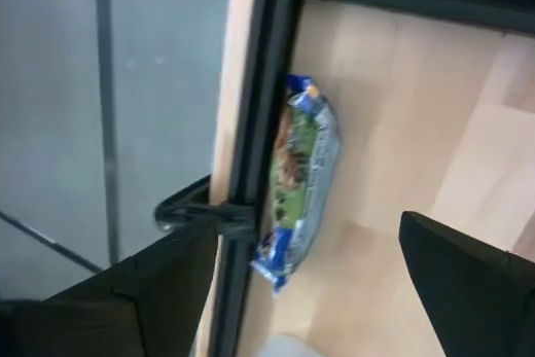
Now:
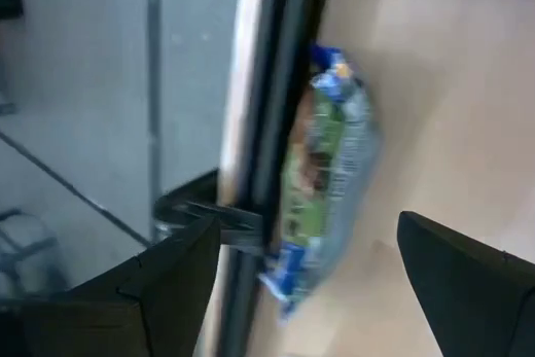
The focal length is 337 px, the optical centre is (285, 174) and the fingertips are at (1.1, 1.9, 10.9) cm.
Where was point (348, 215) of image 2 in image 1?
[322, 200]
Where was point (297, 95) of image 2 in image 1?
[278, 112]
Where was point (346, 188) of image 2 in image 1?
[318, 179]
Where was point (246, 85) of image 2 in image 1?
[237, 106]
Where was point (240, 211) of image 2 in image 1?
[234, 206]
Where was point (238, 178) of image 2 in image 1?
[230, 179]
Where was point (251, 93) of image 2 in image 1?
[241, 111]
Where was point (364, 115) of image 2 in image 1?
[330, 123]
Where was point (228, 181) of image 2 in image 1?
[221, 183]
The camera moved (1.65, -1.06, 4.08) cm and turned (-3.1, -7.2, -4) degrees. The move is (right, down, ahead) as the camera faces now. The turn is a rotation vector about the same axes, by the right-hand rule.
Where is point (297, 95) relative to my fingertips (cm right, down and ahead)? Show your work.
In image 1: (278, 112)
Lens distortion: small
Without the rotation = (278, 112) rotated by (3.1, 7.2, 4) degrees = (326, 94)
Disparity in x = 326 - 297 = 29 px
Pixels from centre = 326 - 285 = 41 px
Depth = (focal length * move right - pixels from centre * move ahead) / disparity = (337 * 1.65 - 41 * 4.08) / 29 = (556.05 - 167.28) / 29 = 388.77 / 29 = 13.4 cm
Right of the camera = (x - centre x) * depth / focal length = (297 - 285) * 13.4 / 337 = 0.5 cm
Down from the camera = (y - centre y) * depth / focal length = (95 - 174) * 13.4 / 337 = -3.1 cm
From the fingertips = (right, down, depth) - fingertips = (0.5, -3.1, 13.4) - (1.1, 1.9, 10.9) = (-0.6, -5.0, 2.5) cm
Between the fingers? no
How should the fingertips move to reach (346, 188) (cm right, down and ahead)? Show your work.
In image 1: (318, 179)
Lens distortion: small
Without the rotation = (318, 179) rotated by (3.1, 7.2, 4) degrees = (362, 165)
Disparity in y = 165 - 188 = -23 px
Pixels from centre = 165 - 174 = -9 px
Depth = (focal length * move down - pixels from centre * move ahead) / disparity = (337 * (-1.06) - (-9) * 4.08) / (-23) = (-357.22 - (-36.72)) / (-23) = -320.5 / (-23) = 13.9 cm
Right of the camera = (x - centre x) * depth / focal length = (346 - 285) * 13.9 / 337 = 2.5 cm
Down from the camera = (y - centre y) * depth / focal length = (188 - 174) * 13.9 / 337 = 0.6 cm
From the fingertips = (right, down, depth) - fingertips = (2.5, 0.6, 13.9) - (1.1, 1.9, 10.9) = (1.4, -1.3, 3.0) cm
Between the fingers? no
